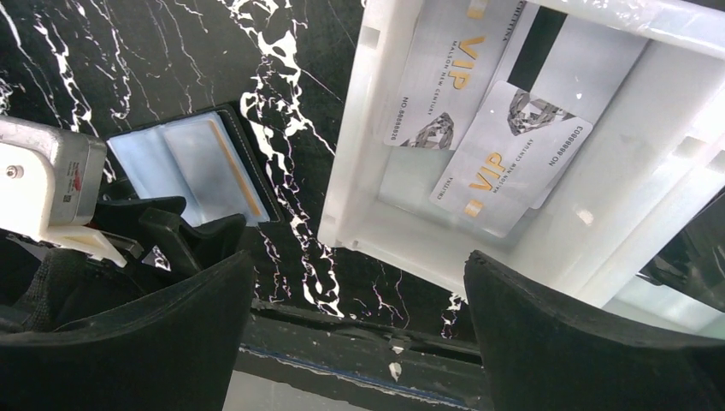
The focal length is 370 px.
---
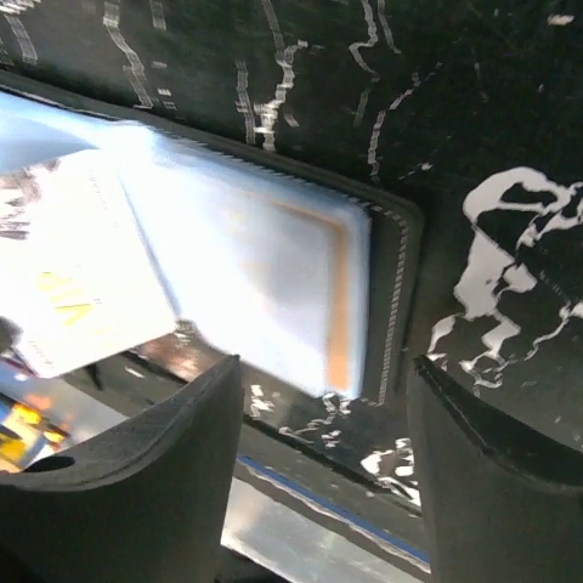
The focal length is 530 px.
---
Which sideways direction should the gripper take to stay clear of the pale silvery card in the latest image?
right

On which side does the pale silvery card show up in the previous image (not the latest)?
right

